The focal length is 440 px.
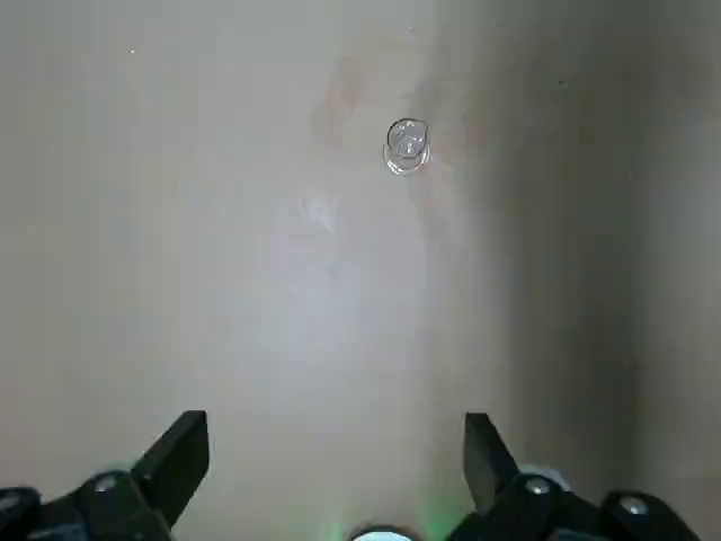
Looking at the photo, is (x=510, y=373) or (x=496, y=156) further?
(x=510, y=373)

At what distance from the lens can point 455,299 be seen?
1.988ft

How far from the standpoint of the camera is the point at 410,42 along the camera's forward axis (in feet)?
1.75

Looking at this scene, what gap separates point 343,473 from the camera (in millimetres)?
686

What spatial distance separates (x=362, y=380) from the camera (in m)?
0.65

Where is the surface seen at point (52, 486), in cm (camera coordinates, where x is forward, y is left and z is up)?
(74.0, 52.9, -35.8)

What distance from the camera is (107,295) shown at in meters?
0.65

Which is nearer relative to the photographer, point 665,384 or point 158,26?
point 158,26

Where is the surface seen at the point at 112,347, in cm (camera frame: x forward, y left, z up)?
(66.8, 38.5, -10.9)

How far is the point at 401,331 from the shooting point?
2.046 ft

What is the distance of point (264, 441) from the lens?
684mm

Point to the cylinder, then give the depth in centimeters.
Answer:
(406, 148), 56.5 centimeters

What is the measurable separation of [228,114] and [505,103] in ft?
1.17

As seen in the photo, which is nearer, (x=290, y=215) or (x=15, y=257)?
(x=290, y=215)

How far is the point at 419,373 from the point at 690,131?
1.521ft

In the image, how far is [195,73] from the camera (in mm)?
565

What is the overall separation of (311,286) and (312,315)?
0.04m

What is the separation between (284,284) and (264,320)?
0.06 meters
